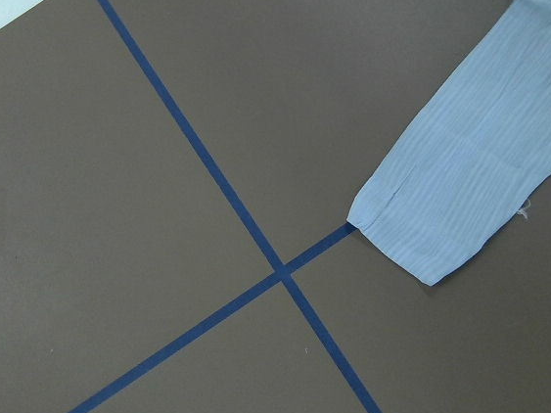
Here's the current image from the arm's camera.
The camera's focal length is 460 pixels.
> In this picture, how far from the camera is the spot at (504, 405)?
About 37.6cm.
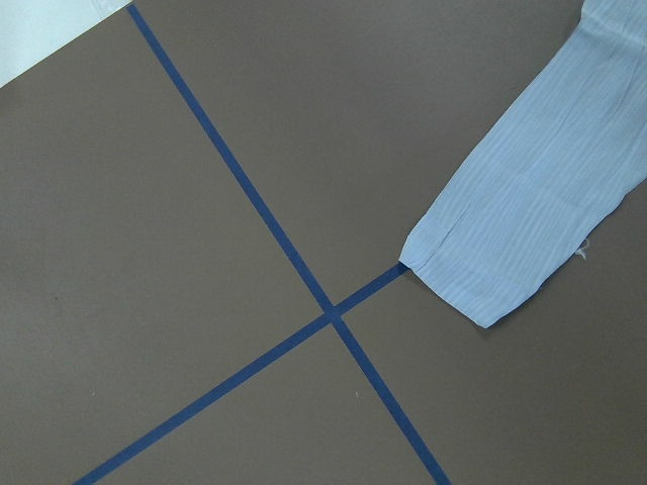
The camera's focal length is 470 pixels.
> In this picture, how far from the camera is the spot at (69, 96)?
About 48.6cm.
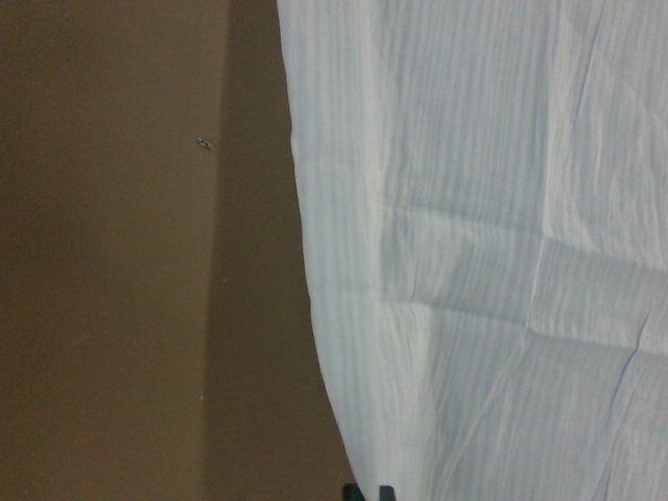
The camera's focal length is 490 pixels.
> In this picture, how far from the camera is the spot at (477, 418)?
About 21.6cm.
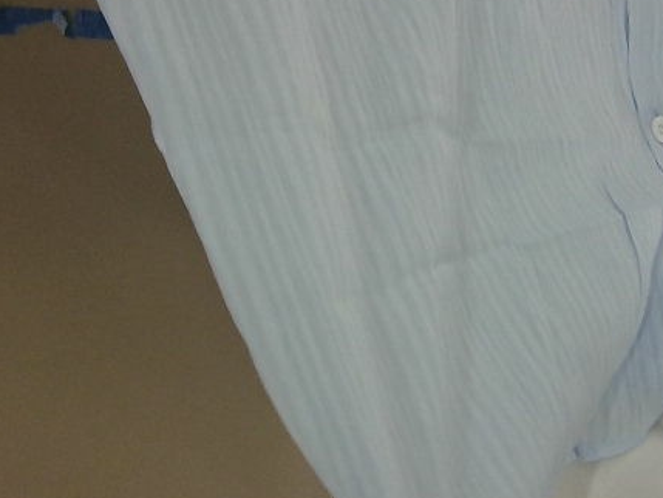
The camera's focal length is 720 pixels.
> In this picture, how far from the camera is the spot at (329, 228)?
About 12.7cm.
